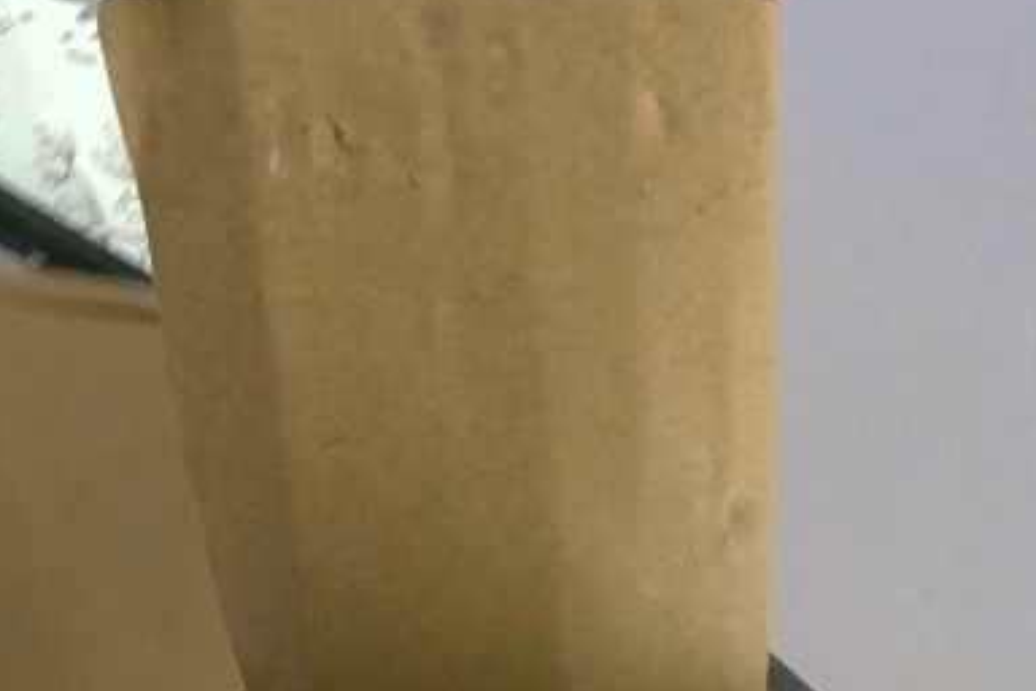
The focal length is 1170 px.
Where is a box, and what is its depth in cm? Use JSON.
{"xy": [454, 117], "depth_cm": 7.5}
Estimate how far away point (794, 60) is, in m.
0.392
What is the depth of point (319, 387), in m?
0.080
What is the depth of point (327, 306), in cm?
7.8
